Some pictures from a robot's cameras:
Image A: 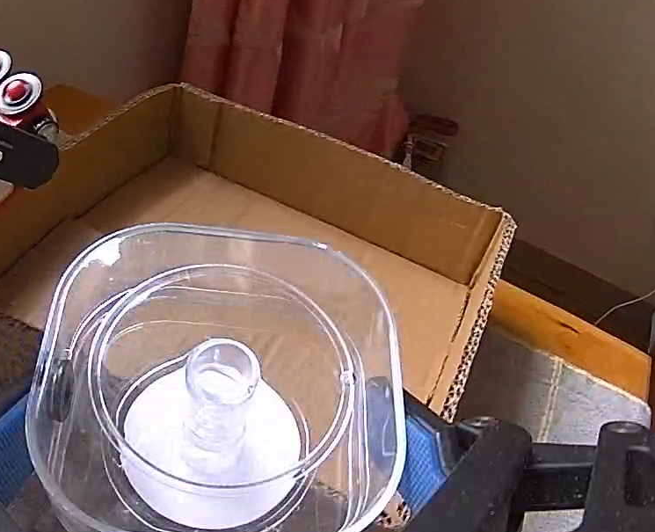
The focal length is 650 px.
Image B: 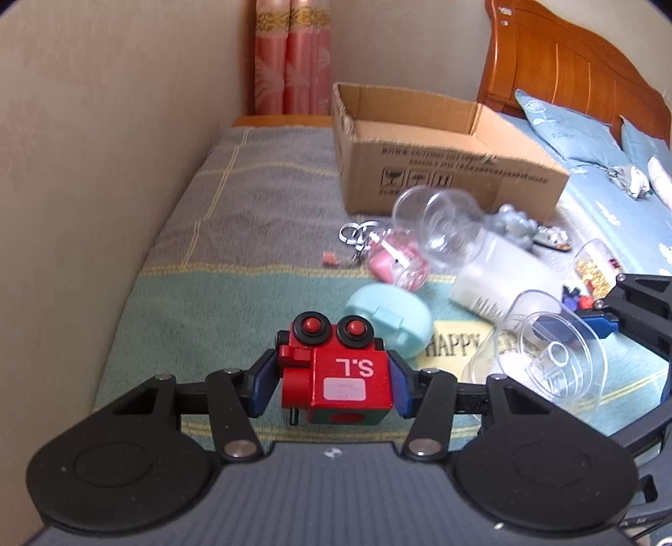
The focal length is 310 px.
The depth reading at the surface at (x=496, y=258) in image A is 362 millimetres.
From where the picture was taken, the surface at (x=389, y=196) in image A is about 427 millimetres away.
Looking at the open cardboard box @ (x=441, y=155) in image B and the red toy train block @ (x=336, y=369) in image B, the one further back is the open cardboard box.
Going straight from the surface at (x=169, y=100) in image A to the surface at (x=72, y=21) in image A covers 215 millimetres.
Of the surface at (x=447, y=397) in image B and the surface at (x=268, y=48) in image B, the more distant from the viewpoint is the surface at (x=268, y=48) in image B.
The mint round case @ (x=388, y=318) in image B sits 187 millimetres from the camera.
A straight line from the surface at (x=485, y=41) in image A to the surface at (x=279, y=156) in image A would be 934 millimetres long.
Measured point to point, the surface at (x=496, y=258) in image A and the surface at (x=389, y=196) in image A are 95 millimetres apart.
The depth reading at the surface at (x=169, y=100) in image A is 435 millimetres.
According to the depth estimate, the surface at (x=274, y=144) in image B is 370 millimetres from the camera.
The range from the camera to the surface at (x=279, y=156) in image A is 443 millimetres.
